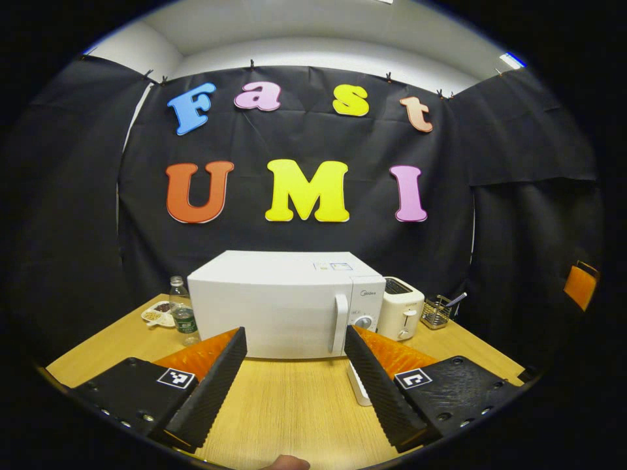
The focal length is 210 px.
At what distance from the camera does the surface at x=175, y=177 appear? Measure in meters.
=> about 0.700 m
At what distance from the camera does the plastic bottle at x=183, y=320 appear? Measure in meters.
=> about 0.368 m
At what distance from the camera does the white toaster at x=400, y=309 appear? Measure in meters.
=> about 0.450 m
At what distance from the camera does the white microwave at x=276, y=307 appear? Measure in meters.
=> about 0.359 m
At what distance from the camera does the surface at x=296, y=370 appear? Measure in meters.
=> about 0.368 m
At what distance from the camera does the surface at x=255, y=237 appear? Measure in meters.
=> about 0.793 m
